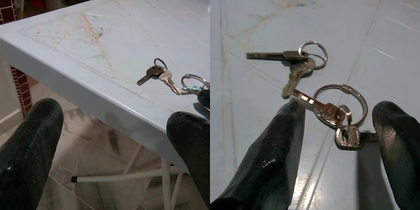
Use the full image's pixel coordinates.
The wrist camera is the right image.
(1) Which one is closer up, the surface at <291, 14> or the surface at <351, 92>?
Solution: the surface at <351, 92>
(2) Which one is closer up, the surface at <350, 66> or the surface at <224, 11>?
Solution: the surface at <350, 66>
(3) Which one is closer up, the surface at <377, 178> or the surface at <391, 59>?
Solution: the surface at <377, 178>
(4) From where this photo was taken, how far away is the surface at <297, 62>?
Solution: 146mm
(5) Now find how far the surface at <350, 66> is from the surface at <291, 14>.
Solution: 105mm
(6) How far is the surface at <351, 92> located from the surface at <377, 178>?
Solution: 65mm
